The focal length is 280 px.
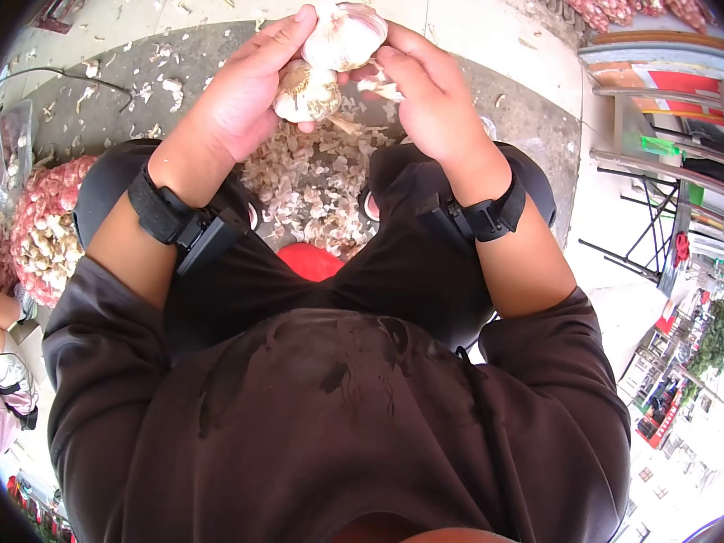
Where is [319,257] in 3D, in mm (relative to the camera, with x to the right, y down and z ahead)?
(-108, -35, 699)

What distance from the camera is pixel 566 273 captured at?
0.241m

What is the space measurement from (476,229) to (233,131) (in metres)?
0.210

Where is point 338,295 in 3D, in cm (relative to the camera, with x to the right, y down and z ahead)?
(-3.3, 3.5, 39.4)

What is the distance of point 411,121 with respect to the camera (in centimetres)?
16.8

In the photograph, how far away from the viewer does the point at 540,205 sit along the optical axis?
0.273 metres

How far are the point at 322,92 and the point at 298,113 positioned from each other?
2.4 centimetres

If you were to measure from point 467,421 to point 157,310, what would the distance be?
263 mm

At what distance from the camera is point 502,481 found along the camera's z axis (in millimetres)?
113

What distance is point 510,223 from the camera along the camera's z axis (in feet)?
0.649

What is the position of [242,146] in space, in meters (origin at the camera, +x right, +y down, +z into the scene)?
(-0.091, -0.093, 0.181)

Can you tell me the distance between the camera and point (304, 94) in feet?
0.549

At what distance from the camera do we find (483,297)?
0.324 m

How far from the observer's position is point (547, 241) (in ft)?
0.743

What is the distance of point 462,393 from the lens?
0.590 feet

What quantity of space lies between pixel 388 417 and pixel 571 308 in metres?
0.235
